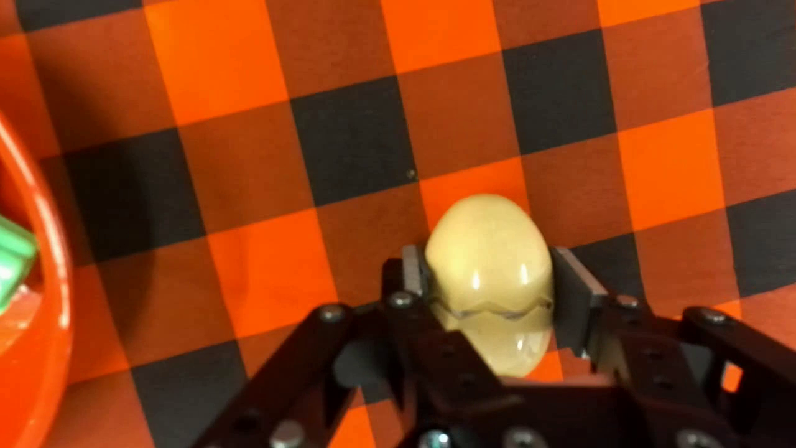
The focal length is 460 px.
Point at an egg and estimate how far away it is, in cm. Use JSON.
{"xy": [490, 282], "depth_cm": 14.7}
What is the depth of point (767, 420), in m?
0.101
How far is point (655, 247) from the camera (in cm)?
19.3
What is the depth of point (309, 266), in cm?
18.0
